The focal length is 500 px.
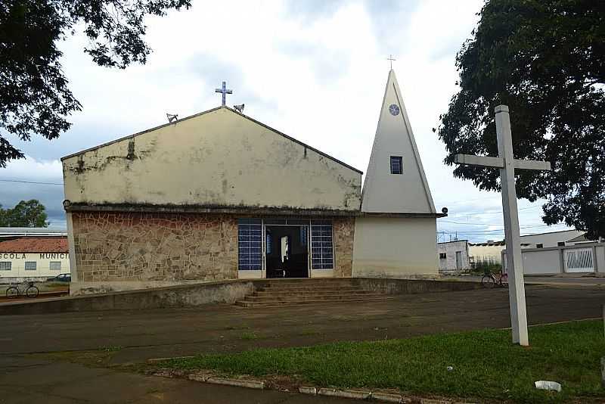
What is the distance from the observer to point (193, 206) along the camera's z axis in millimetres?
17375

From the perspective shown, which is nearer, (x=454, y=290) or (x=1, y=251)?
(x=454, y=290)

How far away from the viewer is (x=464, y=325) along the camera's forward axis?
9.50 metres

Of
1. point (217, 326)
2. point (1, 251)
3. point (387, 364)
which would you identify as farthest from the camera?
point (1, 251)

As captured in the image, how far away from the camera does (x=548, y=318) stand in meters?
10.2

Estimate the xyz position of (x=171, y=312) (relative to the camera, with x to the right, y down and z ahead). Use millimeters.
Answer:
(-3588, 3030, 13609)

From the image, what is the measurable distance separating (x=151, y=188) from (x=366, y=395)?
14093 mm

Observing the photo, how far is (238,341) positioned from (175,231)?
964cm

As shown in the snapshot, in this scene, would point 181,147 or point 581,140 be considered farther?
point 181,147

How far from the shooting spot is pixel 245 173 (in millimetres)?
18406

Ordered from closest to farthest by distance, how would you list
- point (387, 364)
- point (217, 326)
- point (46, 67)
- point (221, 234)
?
point (387, 364) → point (46, 67) → point (217, 326) → point (221, 234)

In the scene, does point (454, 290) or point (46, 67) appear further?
point (454, 290)

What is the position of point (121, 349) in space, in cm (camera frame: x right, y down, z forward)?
(-283, 230, 777)

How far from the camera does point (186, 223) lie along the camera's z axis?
17375mm

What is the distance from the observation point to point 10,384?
5.44 m

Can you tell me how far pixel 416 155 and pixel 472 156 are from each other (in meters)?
14.7

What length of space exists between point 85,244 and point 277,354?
11992mm

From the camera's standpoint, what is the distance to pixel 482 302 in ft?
45.5

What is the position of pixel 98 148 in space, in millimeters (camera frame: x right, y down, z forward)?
(-6880, -1800, 16797)

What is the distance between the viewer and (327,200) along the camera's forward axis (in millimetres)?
19188

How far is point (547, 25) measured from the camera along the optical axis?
9.87m

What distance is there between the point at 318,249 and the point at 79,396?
14.7 meters

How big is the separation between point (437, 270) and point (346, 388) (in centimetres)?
1623
